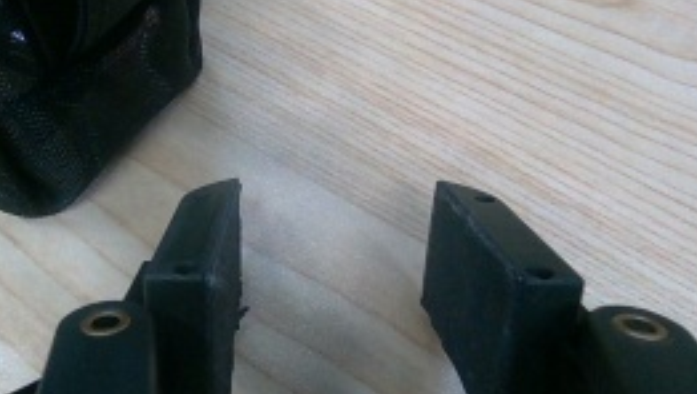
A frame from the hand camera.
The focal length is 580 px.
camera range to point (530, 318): 0.072 meters.
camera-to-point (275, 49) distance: 0.139 meters.
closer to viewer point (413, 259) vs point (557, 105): Point (413, 259).
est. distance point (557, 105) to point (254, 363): 0.092 meters.
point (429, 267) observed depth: 0.111 meters.
